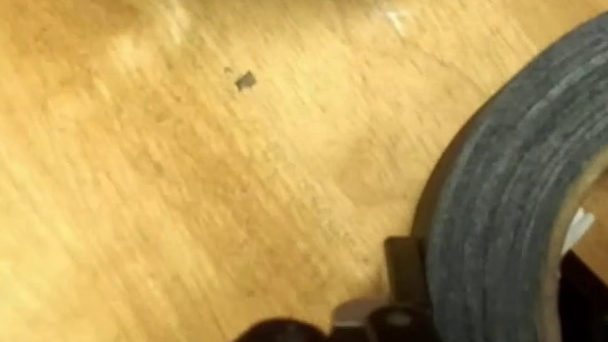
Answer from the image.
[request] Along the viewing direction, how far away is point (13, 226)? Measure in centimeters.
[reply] About 22.9 cm
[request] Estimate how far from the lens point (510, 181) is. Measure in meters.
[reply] About 0.142 m
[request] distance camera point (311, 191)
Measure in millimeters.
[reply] About 218 mm
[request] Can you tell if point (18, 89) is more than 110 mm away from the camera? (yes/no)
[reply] Yes
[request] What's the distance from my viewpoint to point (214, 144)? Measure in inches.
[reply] About 8.7 in
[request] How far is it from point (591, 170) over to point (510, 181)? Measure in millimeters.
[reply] About 16 mm
